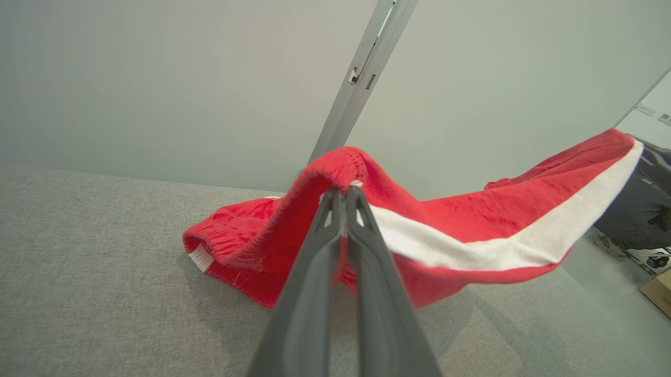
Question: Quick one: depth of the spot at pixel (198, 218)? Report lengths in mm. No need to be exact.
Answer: Approximately 253 mm

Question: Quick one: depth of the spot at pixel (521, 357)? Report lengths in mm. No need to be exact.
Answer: Approximately 267 mm

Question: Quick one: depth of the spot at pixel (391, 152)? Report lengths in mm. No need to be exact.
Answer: Approximately 715 mm

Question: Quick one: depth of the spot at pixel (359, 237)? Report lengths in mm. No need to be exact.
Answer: Approximately 81 mm

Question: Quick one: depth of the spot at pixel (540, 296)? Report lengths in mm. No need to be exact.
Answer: Approximately 391 mm

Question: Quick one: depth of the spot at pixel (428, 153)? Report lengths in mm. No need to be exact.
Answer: Approximately 761 mm

